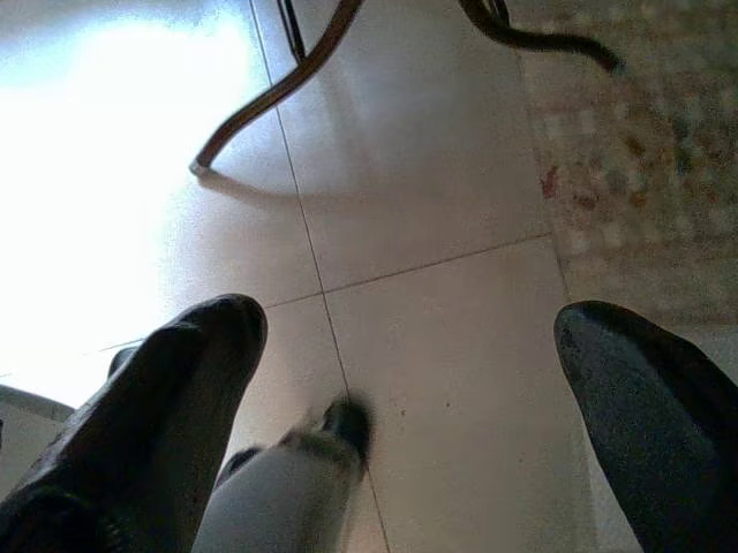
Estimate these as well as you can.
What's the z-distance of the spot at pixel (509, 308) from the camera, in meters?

approximately 0.644 m

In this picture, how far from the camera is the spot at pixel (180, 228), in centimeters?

approximately 64.2 cm

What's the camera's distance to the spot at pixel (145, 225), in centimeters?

approximately 64.3 cm

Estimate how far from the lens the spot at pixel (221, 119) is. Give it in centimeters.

approximately 65.4 cm

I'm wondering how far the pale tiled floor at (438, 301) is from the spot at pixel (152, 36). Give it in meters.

approximately 0.565 m

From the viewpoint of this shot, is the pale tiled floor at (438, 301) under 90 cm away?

yes

